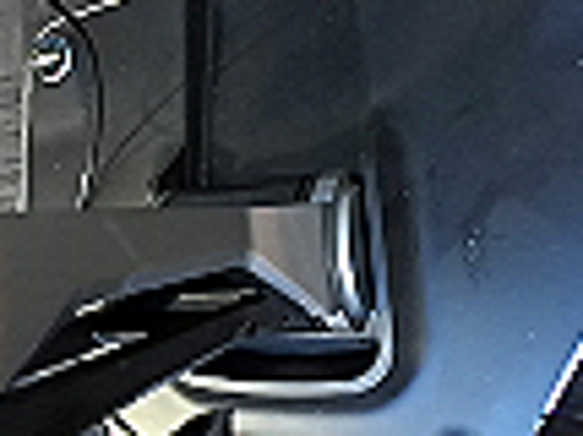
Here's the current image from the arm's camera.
### The point at x=514, y=106 and the point at x=400, y=286: distance? Measure in mm. A rough figure will do. Tell me briefly.
I'd say 169 millimetres.

### How far would I have to move to get from the point at x=384, y=8 to the point at x=503, y=166 in a straight line? Measure in mm. A rough figure will do. Tell me briefly.
176 millimetres or so.

### Need depth of the point at x=384, y=46 from the camera. Measure in mm. A rough figure will do. Tell me briefly.
About 413 millimetres from the camera.

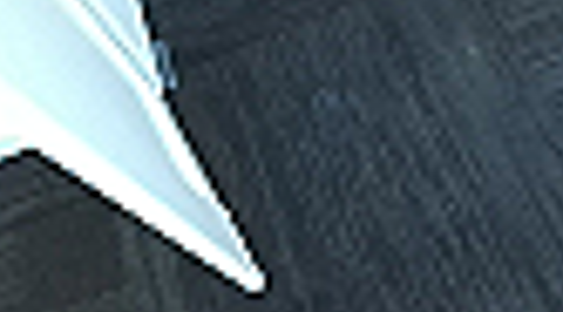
### The point at x=220, y=23 and the point at x=220, y=179: distance? Measure in mm. A rough figure will do. Tell me briefly.
I'd say 285 millimetres.

### How far would I have to move to get from the point at x=247, y=139 to the point at x=342, y=78 in a straight line? Measure in mm. A rough figure will do. Tell me briefly.
179 millimetres or so.

### Need depth of the point at x=220, y=23 from the camera. Measure in mm. A rough figure will do. Tell me briefly.
About 1016 millimetres from the camera.

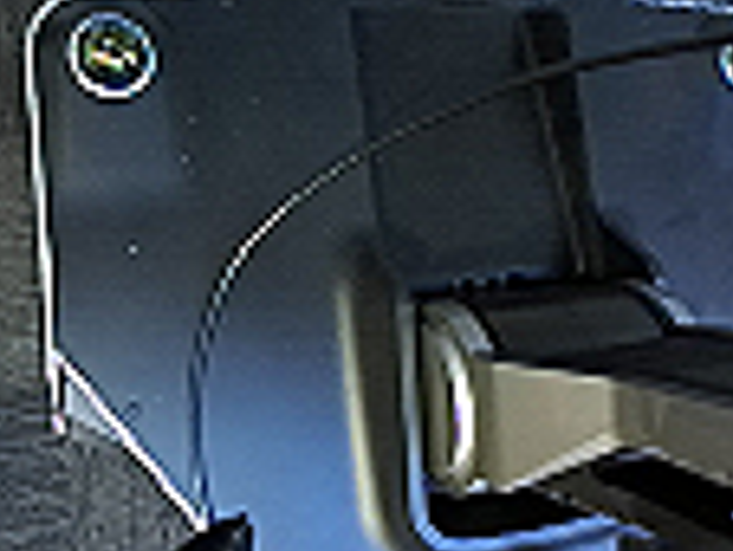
### The point at x=619, y=9 and the point at x=418, y=333: distance? Measure in mm. A rough figure will do. Tell me briefly.
I'd say 353 millimetres.

### How far would I have to move to get from the point at x=444, y=55 to the point at x=483, y=55 in a straight line? Measure in mm. A rough figure will do. Tell me briefly.
38 millimetres or so.

### Need depth of the point at x=619, y=9 from the camera. Measure in mm. A rough figure will do. Tell me briefly.
About 523 millimetres from the camera.

